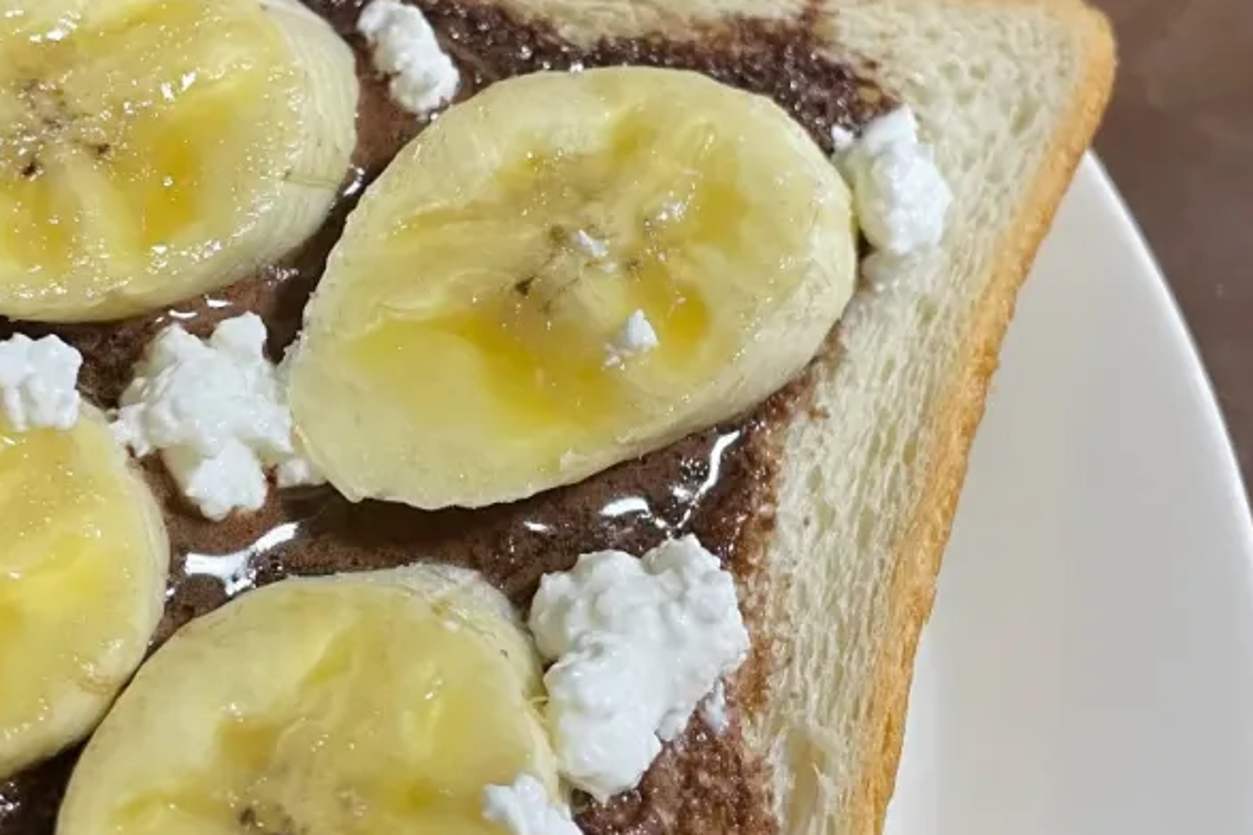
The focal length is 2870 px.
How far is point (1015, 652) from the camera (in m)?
0.225
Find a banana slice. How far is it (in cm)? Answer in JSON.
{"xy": [565, 284], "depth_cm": 21.1}
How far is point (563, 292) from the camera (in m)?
0.210
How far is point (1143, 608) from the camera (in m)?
0.224
